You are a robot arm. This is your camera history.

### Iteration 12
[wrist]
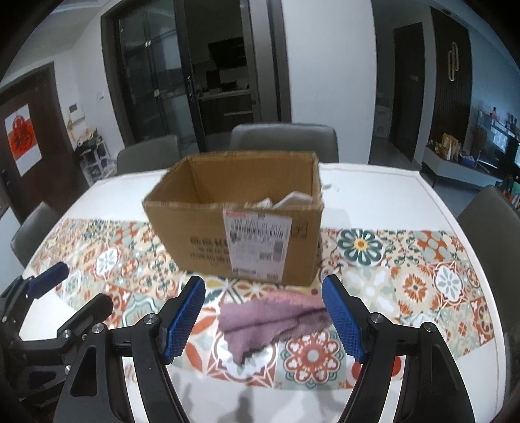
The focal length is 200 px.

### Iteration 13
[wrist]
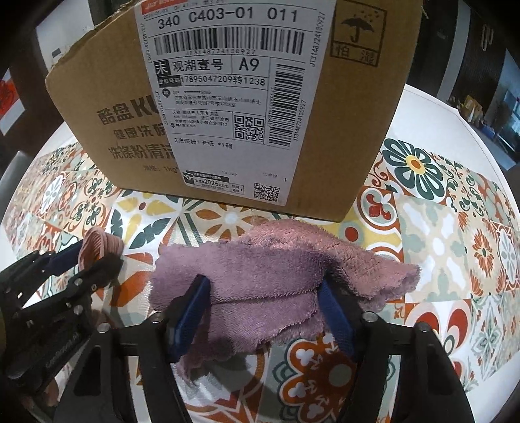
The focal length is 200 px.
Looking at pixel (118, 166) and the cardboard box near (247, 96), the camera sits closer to the cardboard box near (247, 96).
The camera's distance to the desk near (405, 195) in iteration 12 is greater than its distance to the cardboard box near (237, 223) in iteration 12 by 22 centimetres.
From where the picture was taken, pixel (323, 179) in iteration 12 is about 51 centimetres away.
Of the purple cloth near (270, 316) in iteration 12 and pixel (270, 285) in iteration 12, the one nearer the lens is the purple cloth near (270, 316) in iteration 12.
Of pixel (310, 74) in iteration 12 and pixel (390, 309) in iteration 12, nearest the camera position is pixel (390, 309) in iteration 12.
